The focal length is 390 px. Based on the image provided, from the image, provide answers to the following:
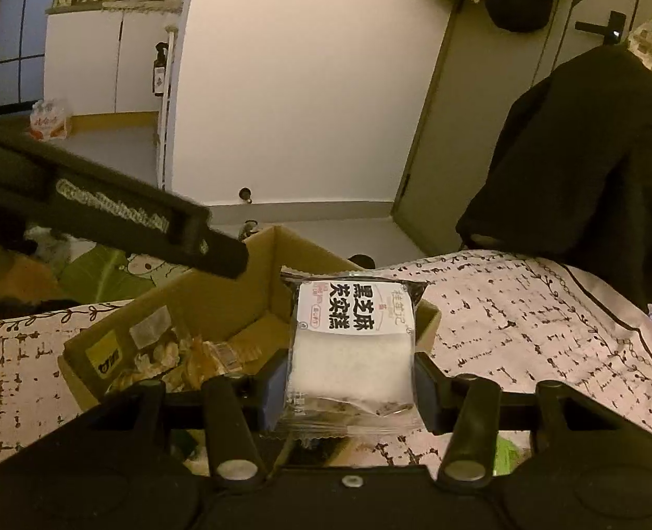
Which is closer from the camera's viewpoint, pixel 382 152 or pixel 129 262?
pixel 129 262

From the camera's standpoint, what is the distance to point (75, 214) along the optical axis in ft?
0.274

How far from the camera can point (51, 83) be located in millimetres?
1694

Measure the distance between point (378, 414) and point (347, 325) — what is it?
1.43 inches

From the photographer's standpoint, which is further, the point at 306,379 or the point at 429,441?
the point at 429,441

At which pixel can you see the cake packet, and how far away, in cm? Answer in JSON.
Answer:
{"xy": [351, 354], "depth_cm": 14.0}

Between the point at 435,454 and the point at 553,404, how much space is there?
233 millimetres

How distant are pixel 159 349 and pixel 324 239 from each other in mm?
1200

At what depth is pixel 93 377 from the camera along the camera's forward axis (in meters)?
0.199

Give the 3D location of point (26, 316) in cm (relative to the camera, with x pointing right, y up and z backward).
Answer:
(-28.6, -4.8, -28.6)

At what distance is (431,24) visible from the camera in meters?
1.210

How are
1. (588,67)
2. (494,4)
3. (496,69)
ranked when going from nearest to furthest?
(588,67) → (494,4) → (496,69)

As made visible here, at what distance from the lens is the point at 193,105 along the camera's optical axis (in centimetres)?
110.4

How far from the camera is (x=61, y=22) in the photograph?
150.5 cm

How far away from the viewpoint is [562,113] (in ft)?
1.461

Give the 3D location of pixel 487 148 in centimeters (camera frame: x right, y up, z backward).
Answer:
(53.5, 39.3, -118.0)

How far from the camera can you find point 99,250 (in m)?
1.093

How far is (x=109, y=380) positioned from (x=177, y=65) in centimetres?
112.8
